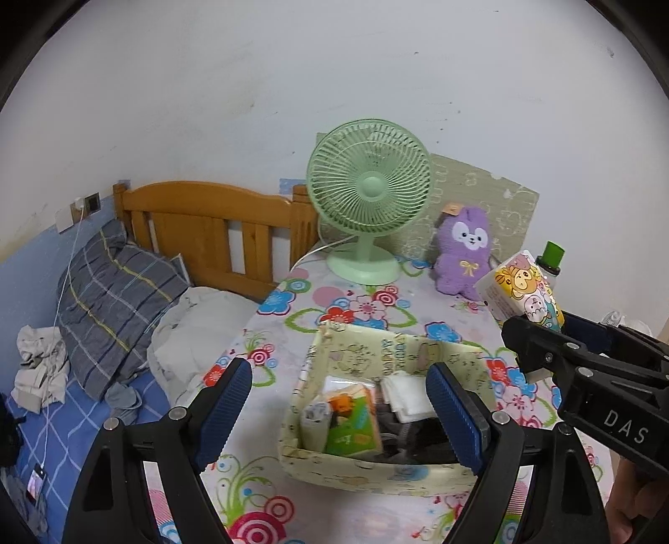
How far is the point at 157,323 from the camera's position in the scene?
626 millimetres

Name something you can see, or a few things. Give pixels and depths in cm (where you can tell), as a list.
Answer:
- plaid pillow [112,301]
- wooden headboard [218,226]: 73.3 cm
- purple plush toy [464,255]: 51.0 cm
- green desk fan [368,201]: 39.7 cm
- green pack [356,423]: 21.2 cm

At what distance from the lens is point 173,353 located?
1.380 ft

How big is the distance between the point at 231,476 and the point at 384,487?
0.156 m

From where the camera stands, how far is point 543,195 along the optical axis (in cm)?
47.2

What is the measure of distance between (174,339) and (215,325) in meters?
0.097

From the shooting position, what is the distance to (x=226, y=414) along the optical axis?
81 mm

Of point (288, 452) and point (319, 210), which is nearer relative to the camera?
point (288, 452)

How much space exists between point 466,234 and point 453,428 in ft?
1.746

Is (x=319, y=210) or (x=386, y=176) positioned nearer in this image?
(x=386, y=176)

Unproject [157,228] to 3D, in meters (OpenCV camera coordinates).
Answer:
(-0.706, -0.252, 0.807)

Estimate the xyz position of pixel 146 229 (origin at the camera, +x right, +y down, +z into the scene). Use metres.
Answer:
(-0.785, -0.262, 0.828)

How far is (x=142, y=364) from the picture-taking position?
57.6 centimetres

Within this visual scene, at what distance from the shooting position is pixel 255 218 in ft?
2.257

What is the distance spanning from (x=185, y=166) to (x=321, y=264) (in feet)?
1.966

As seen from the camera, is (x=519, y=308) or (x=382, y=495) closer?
(x=519, y=308)

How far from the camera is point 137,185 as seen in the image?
2.478ft

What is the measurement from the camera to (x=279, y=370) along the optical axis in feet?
1.093
